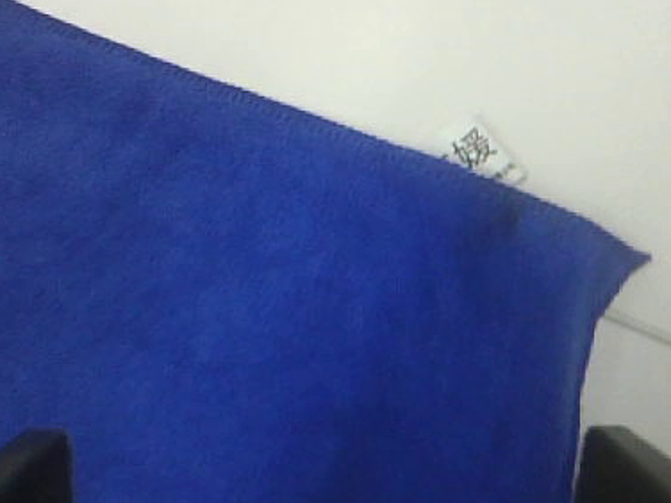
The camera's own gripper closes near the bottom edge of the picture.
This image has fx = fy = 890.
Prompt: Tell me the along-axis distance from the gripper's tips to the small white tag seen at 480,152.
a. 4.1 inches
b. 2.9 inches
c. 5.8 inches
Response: c.

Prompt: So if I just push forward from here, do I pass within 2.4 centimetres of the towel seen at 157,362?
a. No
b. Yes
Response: a.

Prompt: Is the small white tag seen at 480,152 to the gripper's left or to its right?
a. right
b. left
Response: a.

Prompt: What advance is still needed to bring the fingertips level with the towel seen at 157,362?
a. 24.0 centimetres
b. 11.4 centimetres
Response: b.

